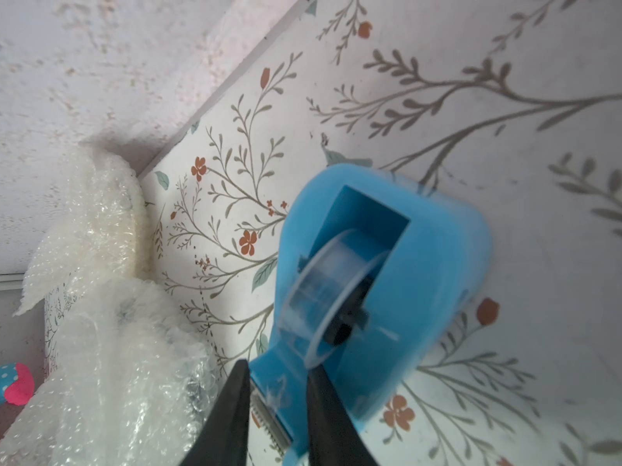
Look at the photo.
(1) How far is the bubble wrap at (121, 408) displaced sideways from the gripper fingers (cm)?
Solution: Should be 8.7 centimeters to the left.
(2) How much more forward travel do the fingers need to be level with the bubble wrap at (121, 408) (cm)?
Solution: Estimated 2.4 centimeters.
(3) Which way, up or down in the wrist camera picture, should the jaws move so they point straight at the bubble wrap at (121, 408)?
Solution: Down, in its own frame.
